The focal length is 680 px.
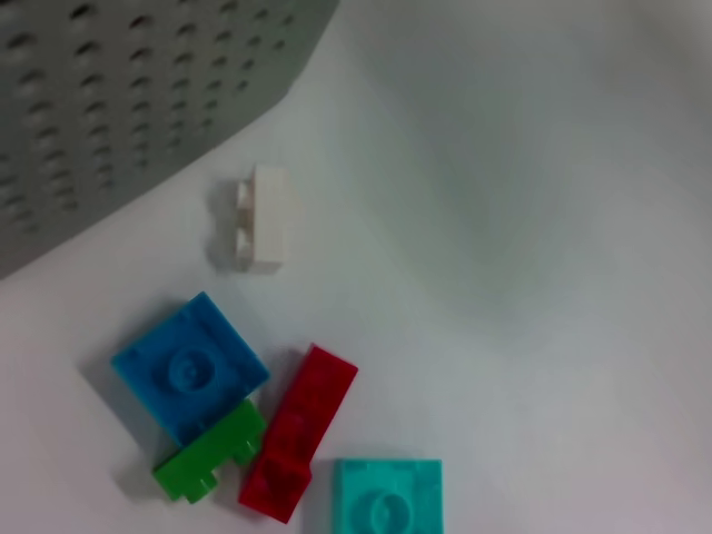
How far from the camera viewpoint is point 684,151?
0.275 meters

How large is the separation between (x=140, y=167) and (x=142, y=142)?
15 millimetres

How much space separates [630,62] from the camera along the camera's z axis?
27.8 cm

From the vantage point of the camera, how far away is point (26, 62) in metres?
0.104

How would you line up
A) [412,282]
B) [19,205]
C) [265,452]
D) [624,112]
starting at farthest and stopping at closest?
[624,112], [412,282], [265,452], [19,205]

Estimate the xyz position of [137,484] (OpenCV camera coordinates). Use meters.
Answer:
(-0.058, 0.059, 0.189)

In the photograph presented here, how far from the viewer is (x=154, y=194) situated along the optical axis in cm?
20.9

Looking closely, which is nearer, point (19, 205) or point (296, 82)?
point (19, 205)

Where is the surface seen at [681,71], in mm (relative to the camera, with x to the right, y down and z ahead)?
(139, -83, 285)

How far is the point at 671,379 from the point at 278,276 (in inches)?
5.83

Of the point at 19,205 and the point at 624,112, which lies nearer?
the point at 19,205

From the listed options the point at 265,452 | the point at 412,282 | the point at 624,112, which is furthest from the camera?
the point at 624,112

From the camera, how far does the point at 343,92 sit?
9.30 inches

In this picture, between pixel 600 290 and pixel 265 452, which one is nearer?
pixel 265 452

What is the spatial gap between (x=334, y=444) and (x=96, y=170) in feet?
0.348

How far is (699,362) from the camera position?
253 millimetres

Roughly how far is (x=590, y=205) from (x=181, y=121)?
0.523ft

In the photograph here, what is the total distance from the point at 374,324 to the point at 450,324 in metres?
0.027

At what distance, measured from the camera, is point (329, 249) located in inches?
8.73

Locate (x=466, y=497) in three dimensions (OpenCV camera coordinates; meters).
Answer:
(0.037, 0.072, 0.215)

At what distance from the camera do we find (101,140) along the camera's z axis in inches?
5.68

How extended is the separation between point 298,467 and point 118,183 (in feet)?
0.300

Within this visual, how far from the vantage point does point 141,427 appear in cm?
19.3
